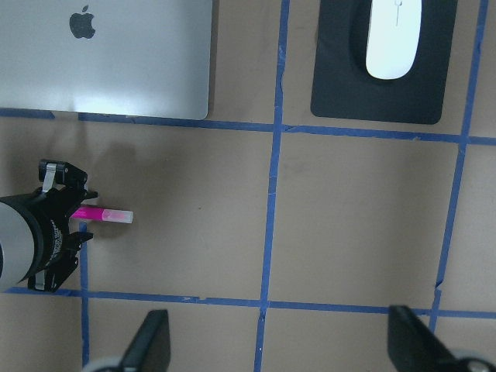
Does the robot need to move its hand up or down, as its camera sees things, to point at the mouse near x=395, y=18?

In my own camera frame, to point at the mouse near x=395, y=18 I have to go up.

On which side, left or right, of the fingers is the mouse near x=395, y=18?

Relative to the gripper, the mouse near x=395, y=18 is on the right.

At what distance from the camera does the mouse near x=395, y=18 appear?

The z-distance from the camera to the mouse near x=395, y=18 is 41.3 centimeters.

